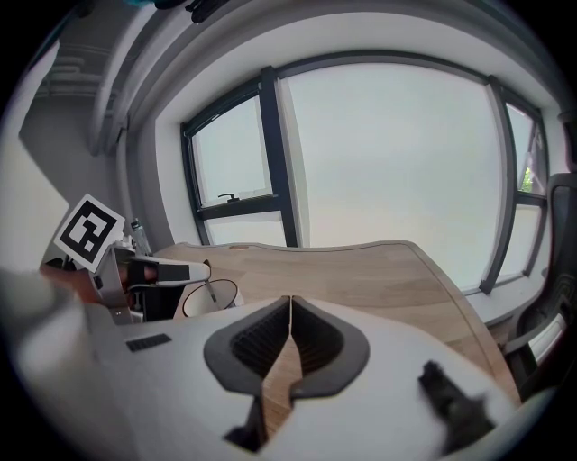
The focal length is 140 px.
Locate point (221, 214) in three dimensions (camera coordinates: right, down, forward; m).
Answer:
(-0.570, -0.121, 1.036)

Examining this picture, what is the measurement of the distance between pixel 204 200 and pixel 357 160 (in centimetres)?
125.4

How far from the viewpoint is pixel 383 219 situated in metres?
0.709

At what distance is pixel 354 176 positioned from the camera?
2.288ft

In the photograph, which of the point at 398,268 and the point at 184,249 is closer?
the point at 398,268

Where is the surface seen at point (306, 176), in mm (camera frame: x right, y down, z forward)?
(94, -323, 787)

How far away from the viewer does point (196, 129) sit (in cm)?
86.8

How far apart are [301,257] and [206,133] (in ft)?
4.122

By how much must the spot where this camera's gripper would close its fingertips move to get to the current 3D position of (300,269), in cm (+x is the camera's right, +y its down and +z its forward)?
(3.2, 5.4, 24.9)

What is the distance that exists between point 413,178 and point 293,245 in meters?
0.811

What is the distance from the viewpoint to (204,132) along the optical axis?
35.58 inches

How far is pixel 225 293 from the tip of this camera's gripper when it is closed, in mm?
109

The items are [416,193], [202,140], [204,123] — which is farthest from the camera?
[202,140]

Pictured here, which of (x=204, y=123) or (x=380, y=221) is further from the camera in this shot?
(x=204, y=123)

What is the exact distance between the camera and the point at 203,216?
1.125m

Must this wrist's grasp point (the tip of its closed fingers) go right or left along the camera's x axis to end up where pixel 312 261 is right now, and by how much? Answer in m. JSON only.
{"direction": "right", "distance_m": 0.068}

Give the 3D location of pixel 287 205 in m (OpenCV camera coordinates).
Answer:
(-0.024, -0.138, 0.781)

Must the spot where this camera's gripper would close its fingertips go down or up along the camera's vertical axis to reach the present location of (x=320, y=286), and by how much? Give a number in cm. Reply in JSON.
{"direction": "down", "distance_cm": 7.2}

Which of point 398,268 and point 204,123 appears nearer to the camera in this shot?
point 398,268

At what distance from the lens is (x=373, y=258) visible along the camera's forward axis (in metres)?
0.341

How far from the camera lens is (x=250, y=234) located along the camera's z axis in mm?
1042

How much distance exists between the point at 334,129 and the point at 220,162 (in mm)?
857

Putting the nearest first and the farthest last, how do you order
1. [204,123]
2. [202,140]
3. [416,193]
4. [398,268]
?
1. [398,268]
2. [416,193]
3. [204,123]
4. [202,140]

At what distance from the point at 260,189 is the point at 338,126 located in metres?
0.634

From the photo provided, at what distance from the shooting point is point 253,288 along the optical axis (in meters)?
0.304

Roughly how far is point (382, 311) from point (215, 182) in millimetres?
1275

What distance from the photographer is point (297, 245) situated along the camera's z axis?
0.837 metres
